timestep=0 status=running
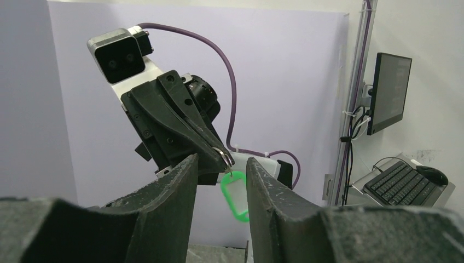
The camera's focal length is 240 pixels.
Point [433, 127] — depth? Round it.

about 91 cm

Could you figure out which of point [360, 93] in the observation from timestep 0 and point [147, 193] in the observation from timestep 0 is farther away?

point [360, 93] in the observation from timestep 0

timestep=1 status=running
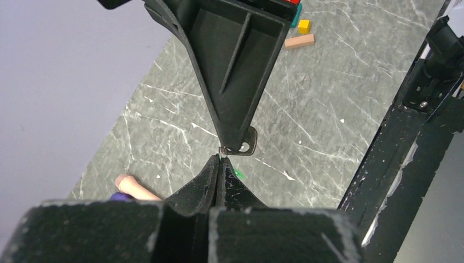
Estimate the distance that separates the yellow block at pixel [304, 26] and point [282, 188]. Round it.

about 43 cm

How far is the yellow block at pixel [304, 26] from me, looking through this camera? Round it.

about 63 cm

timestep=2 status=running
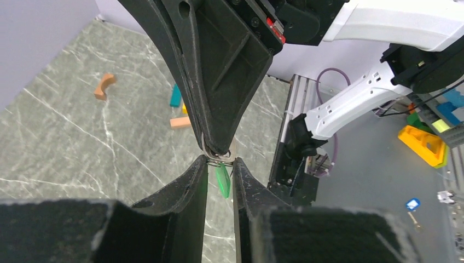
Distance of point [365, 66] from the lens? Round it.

about 70 cm

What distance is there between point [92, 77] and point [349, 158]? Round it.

about 78 cm

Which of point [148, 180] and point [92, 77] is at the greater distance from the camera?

point [92, 77]

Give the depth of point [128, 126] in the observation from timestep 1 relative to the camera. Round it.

about 77 cm

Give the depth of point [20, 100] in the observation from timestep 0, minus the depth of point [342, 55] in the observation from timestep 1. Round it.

12 cm

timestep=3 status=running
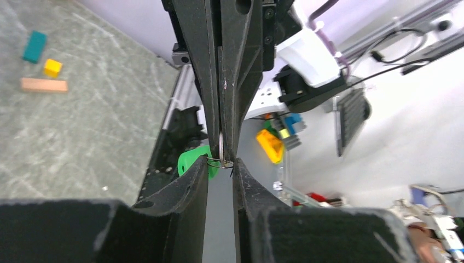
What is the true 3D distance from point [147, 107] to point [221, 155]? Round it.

about 57 cm

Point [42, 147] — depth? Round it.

about 45 cm

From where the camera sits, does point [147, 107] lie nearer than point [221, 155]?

no

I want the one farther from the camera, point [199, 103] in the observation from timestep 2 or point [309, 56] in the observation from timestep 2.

point [309, 56] in the observation from timestep 2

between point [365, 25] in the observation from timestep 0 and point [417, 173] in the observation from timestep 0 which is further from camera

point [417, 173] in the observation from timestep 0

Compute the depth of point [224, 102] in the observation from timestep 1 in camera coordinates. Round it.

about 15 cm

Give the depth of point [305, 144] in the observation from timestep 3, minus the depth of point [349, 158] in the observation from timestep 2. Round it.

71 cm

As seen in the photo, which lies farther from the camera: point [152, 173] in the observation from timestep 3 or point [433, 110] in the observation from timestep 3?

point [433, 110] in the observation from timestep 3

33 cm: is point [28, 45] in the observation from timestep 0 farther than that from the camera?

yes

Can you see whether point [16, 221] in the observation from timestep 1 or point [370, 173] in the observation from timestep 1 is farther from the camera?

point [16, 221] in the observation from timestep 1

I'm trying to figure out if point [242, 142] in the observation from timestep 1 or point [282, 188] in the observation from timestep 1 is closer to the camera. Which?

point [242, 142] in the observation from timestep 1

